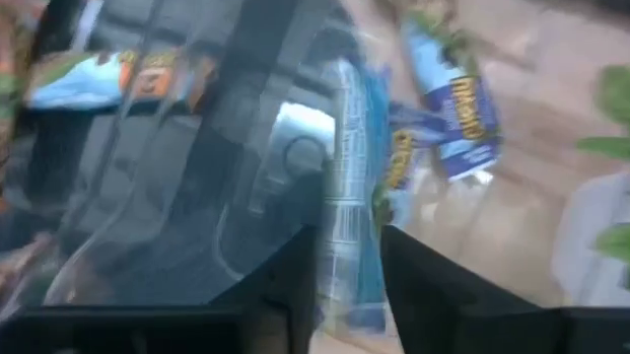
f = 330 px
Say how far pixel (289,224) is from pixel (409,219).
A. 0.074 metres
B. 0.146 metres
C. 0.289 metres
A.

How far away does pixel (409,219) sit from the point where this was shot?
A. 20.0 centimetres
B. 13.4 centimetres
A.

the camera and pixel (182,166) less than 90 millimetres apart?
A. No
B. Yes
A.

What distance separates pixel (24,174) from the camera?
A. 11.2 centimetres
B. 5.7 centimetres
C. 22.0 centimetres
C.

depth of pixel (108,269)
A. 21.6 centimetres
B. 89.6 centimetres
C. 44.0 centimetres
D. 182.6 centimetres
A.

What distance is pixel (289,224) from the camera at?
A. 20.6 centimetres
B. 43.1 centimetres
A.

